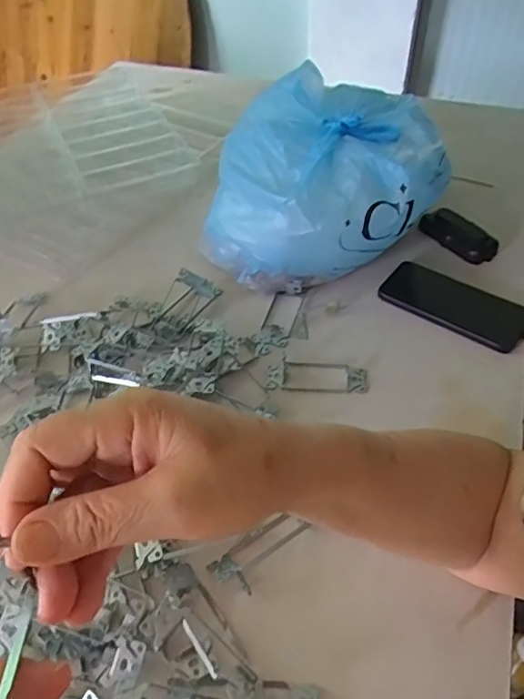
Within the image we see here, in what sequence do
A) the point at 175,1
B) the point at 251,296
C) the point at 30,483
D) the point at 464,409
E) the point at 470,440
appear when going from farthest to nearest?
the point at 175,1, the point at 251,296, the point at 464,409, the point at 470,440, the point at 30,483

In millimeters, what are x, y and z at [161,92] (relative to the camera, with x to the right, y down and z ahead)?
(-204, -522, 1089)

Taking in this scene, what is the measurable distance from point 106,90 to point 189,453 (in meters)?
0.932

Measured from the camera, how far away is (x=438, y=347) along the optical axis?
23.07 inches

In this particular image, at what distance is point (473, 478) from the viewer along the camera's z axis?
354 mm

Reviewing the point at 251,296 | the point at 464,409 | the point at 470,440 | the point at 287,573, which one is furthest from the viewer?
the point at 251,296

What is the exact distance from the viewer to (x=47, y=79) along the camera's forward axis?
1910 millimetres

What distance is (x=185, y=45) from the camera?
5.942 feet

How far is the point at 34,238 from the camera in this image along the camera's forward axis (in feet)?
2.358

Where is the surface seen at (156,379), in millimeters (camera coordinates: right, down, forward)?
(-107, 31, 542)

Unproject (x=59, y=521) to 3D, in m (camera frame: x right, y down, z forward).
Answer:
(-0.081, 0.069, 0.214)

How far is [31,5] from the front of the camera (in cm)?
174.9

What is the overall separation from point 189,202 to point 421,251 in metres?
0.353

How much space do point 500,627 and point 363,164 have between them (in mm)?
462

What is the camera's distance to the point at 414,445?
0.338 m

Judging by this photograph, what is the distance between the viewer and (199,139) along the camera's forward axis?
3.061 ft

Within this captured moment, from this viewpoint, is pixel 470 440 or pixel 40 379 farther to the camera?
pixel 40 379

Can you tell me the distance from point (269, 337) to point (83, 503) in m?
0.414

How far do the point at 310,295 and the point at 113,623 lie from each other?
0.411m

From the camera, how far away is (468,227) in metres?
0.707

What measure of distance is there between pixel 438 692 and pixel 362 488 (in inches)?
7.93

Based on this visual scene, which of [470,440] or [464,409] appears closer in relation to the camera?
[470,440]

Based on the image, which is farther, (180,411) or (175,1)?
(175,1)
